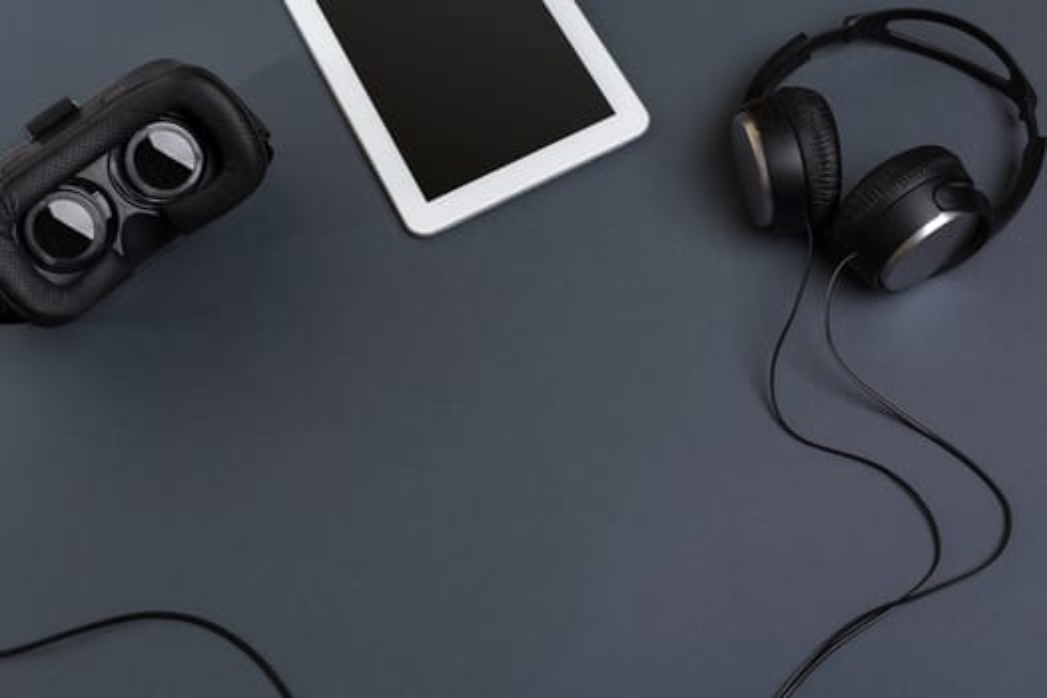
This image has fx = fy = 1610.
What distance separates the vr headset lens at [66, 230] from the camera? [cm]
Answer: It's 83 centimetres away.
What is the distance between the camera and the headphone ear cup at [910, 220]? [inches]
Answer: Around 32 inches.
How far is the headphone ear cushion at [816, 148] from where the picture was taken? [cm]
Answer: The camera is 84 centimetres from the headphone ear cushion at [816, 148].
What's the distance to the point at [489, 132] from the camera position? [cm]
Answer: The camera is 90 centimetres from the point at [489, 132].
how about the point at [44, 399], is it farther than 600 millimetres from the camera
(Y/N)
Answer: Y
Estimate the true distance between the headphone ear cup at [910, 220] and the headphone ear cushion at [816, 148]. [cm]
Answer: Roughly 6 centimetres.
